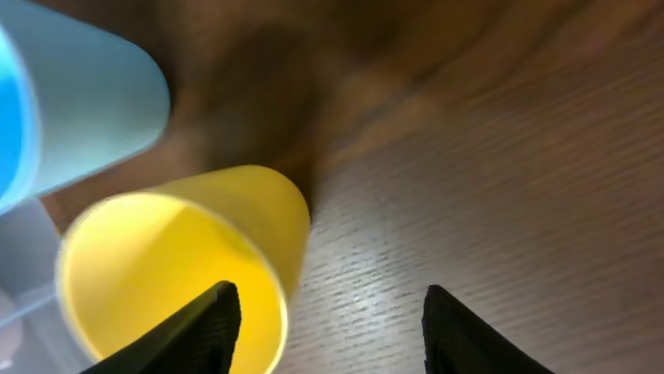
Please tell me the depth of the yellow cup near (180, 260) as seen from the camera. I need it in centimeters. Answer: Roughly 15.0 centimeters.
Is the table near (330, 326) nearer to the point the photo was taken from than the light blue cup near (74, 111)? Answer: No.
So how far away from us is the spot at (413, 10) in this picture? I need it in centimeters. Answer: Roughly 14.8 centimeters.
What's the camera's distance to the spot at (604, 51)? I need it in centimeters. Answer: Roughly 14.2 centimeters.
